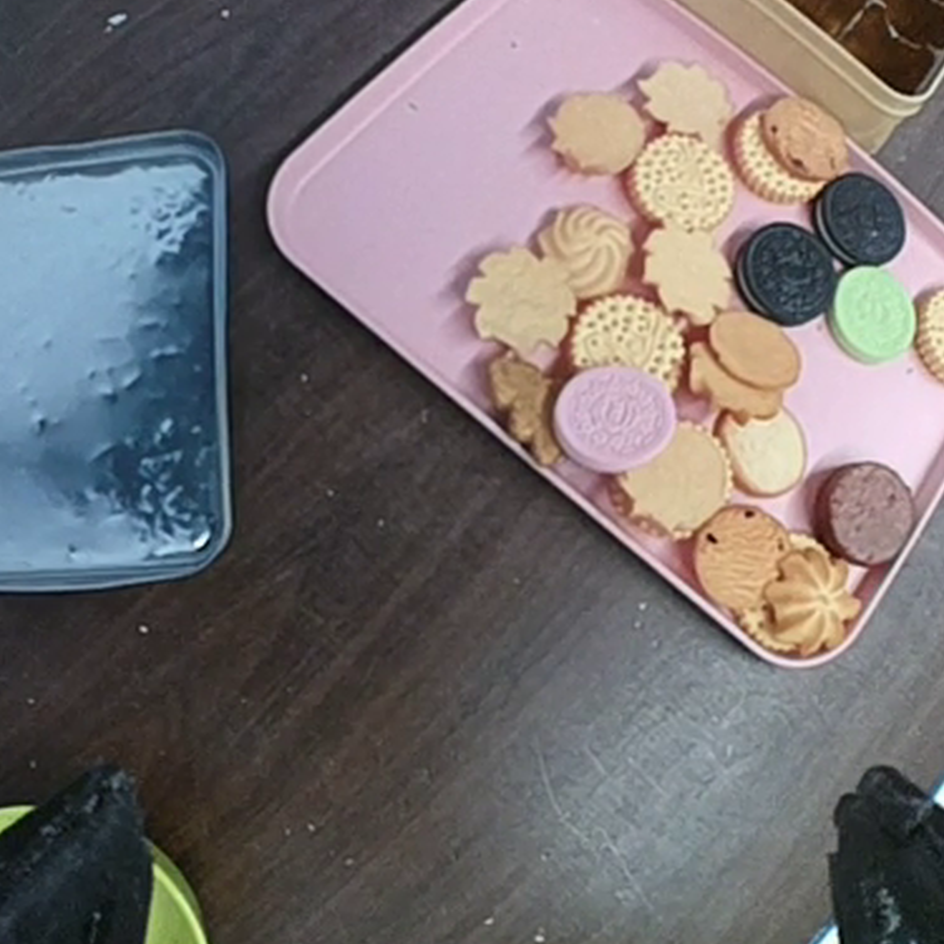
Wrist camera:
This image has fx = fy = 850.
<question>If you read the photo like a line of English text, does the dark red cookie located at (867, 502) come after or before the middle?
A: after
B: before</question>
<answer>A</answer>
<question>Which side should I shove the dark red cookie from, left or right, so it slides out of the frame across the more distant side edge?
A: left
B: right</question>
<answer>B</answer>
